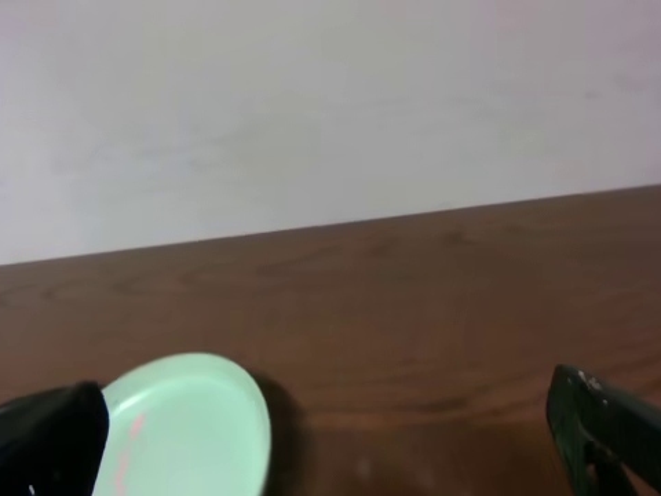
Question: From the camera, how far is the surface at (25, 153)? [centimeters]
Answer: 59.3

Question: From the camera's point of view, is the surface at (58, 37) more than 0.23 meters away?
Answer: yes

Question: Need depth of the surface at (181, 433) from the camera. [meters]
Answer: 0.330

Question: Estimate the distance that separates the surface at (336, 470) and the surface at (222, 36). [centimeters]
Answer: 47.6

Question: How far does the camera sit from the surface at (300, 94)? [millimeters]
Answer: 552

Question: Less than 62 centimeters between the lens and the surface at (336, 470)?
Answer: yes

